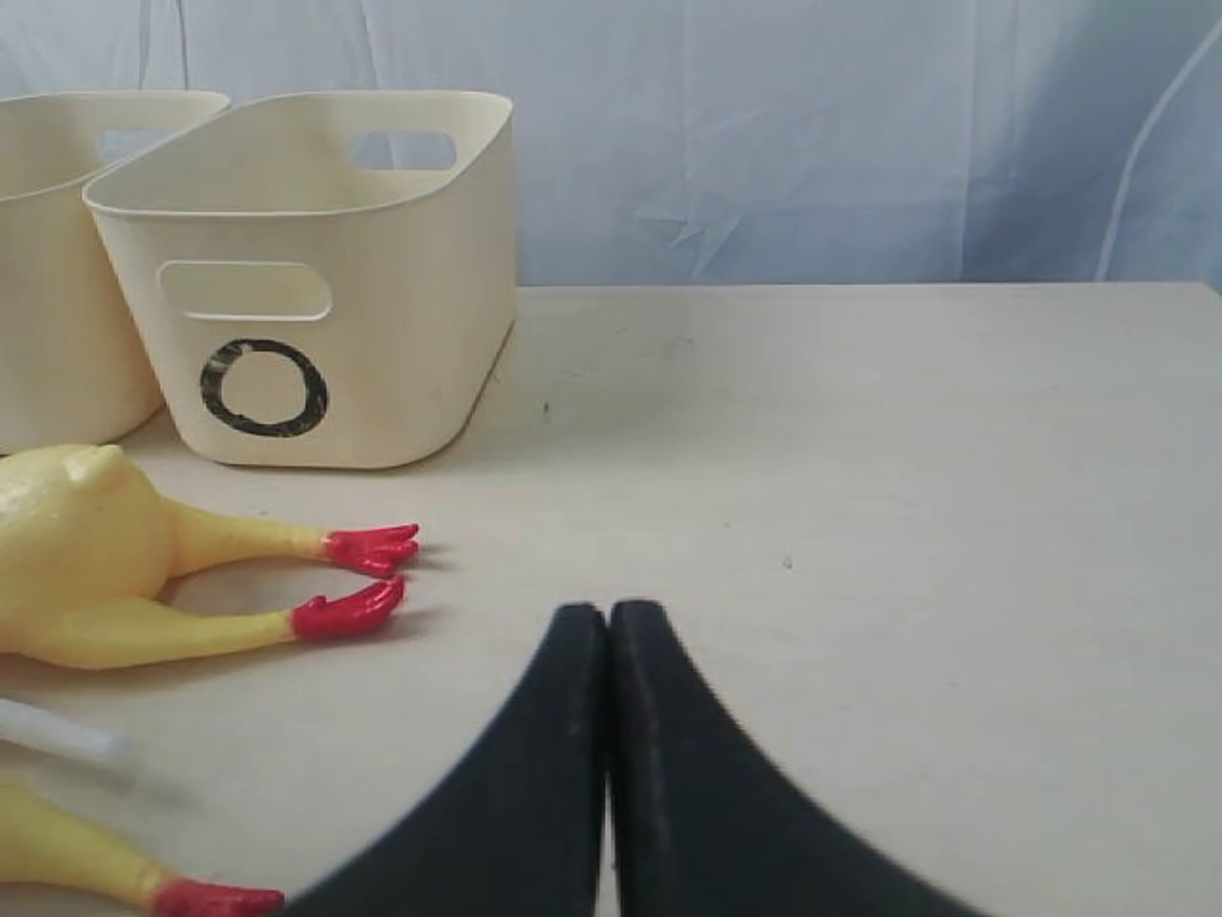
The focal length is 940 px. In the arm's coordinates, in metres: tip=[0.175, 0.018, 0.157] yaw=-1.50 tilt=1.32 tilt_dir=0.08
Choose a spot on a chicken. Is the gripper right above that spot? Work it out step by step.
Chicken: pixel (96, 543)
Spot straight below the gripper: below the image
Gap right in the image ≈ -0.198 m
Gap up in the image ≈ 0.191 m
Image right, in the arm's axes = (cos(yaw), sin(yaw)) = (cos(-1.50), sin(-1.50)) = (0.071, -0.997)
Image up, in the arm's axes = (-sin(yaw), cos(yaw)) = (0.997, 0.071)
Move = gap right * image right + gap up * image up = -0.198 * (0.071, -0.997) + 0.191 * (0.997, 0.071) = (0.176, 0.211) m
Goal = tip + move = (0.175, 0.018) + (0.176, 0.211) = (0.351, 0.229) m
Distance to move = sqrt(0.176^2 + 0.211^2) = 0.275 m
Lined up (within 0.02 m)? 0.275 >= 0.02, so no
